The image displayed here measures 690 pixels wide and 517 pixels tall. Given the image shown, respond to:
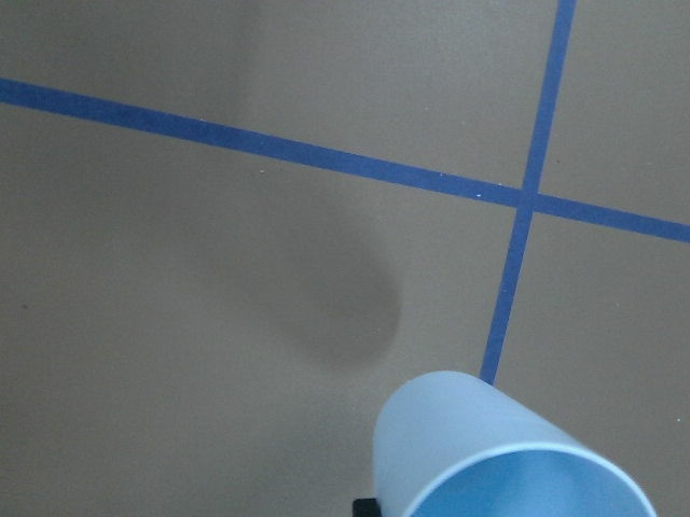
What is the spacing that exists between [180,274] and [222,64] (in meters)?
0.099

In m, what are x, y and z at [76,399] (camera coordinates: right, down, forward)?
(-0.126, 0.065, 0.235)

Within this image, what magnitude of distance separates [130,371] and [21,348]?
48mm

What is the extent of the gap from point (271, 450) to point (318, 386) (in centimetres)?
4.1

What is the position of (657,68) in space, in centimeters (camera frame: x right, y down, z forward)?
(17.1, -10.6, 27.3)

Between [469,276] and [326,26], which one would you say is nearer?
[326,26]

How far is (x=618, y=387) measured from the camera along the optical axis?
29.9 cm

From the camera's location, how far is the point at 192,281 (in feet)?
0.781

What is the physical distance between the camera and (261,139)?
0.235 m

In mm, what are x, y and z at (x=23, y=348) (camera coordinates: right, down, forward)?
(-146, 40, 227)

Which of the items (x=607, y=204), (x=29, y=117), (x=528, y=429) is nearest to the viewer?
(x=528, y=429)

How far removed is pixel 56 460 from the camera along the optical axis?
0.777 feet

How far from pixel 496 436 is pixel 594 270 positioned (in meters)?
0.164

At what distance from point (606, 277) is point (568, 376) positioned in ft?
0.201

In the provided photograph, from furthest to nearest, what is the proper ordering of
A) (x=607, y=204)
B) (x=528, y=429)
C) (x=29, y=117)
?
(x=607, y=204), (x=29, y=117), (x=528, y=429)

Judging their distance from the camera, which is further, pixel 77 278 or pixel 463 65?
pixel 463 65

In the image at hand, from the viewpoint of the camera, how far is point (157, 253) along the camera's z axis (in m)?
0.233

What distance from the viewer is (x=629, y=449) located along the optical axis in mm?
308

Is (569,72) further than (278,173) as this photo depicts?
Yes

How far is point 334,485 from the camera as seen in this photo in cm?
26.9

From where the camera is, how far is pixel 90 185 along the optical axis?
22.3 cm

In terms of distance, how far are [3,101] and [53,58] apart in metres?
0.028

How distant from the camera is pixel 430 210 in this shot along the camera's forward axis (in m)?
0.258
